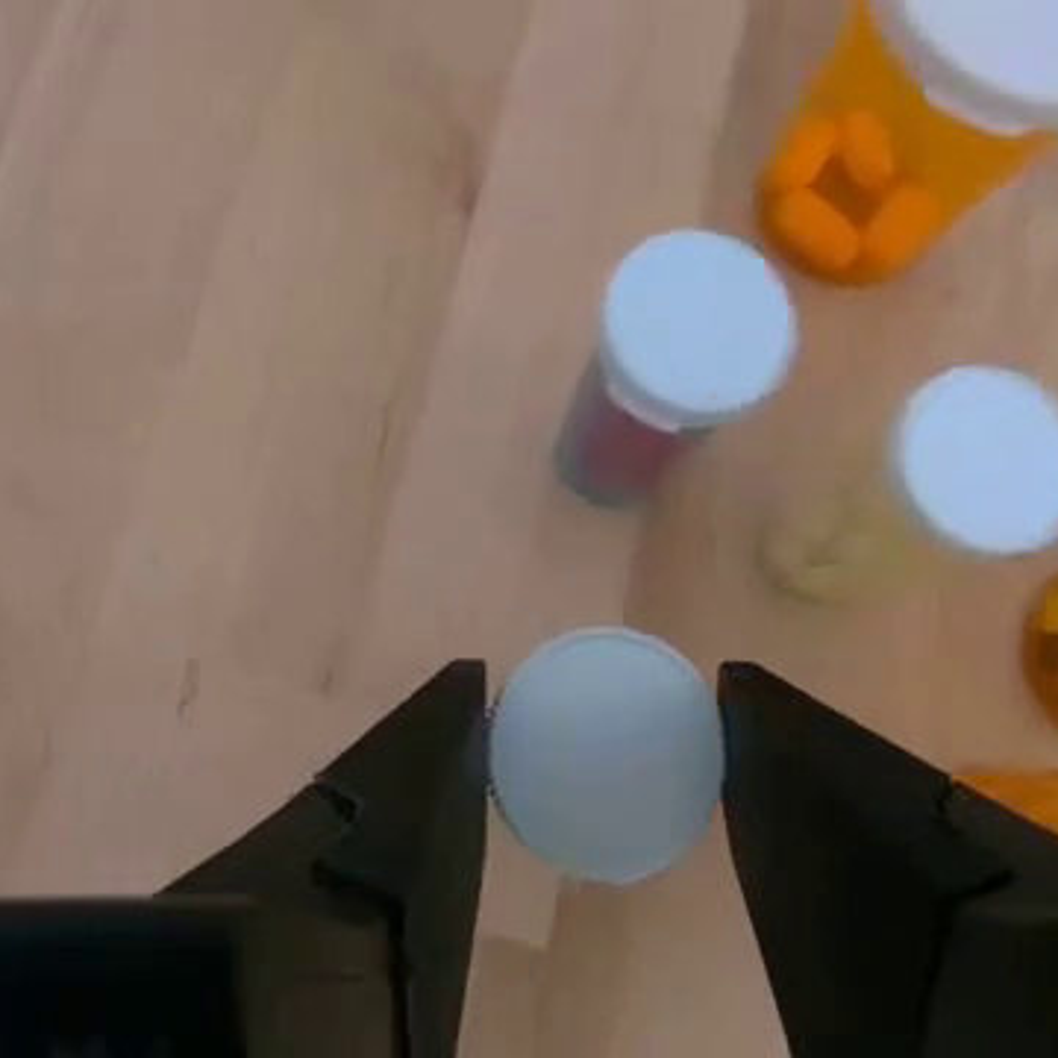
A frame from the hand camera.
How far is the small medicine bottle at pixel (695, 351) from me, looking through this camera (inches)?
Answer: 5.0 in
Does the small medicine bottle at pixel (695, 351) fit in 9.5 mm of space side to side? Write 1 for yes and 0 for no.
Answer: 0
